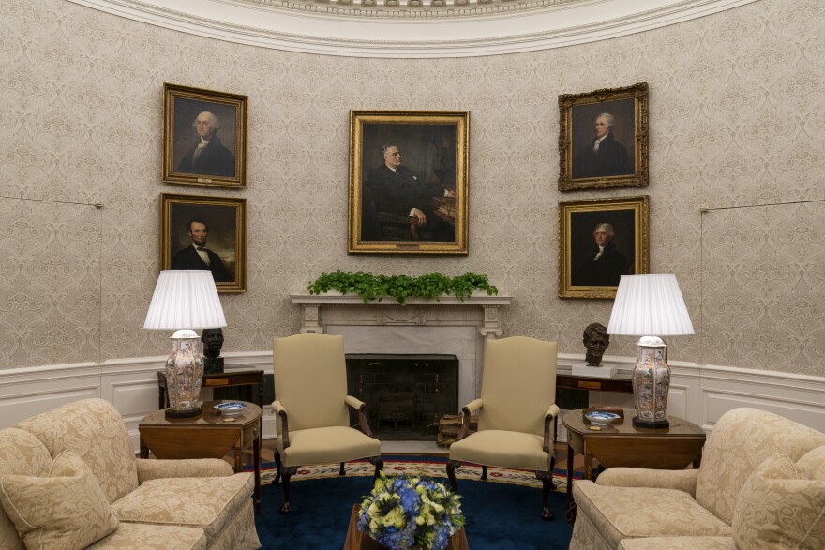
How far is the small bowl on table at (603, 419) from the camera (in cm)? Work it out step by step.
Opposite edges: (584, 417), (621, 417)
Actual span ≈ 24.5 cm
Span in the image = 621 - 584 = 37 px
Focal length ≈ 570 px
Distance = focal length * actual span / span in the image = 570 * 24.5 / 37 = 377.4 cm
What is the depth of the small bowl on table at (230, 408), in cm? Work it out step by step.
Opposite edges: (214, 407), (246, 407)
Actual span ≈ 22.9 cm
Span in the image = 246 - 214 = 32 px
Distance = focal length * actual span / span in the image = 570 * 22.9 / 32 = 407.9 cm
